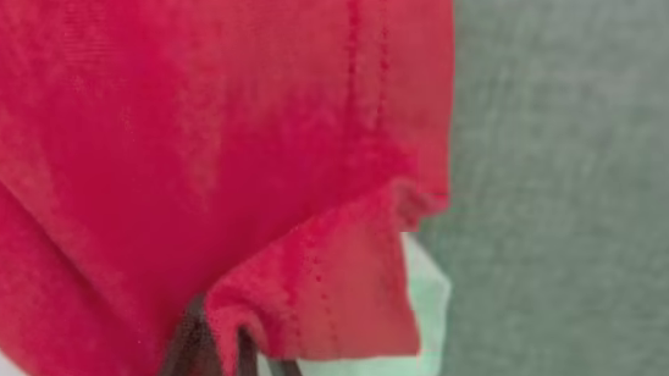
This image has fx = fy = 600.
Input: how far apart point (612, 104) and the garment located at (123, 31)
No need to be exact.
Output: 8 cm
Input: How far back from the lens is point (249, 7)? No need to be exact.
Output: 9 cm
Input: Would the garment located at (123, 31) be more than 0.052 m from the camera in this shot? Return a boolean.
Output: true
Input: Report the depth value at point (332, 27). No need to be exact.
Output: 10 cm
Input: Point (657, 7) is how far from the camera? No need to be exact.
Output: 10 cm
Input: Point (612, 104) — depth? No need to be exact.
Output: 11 cm
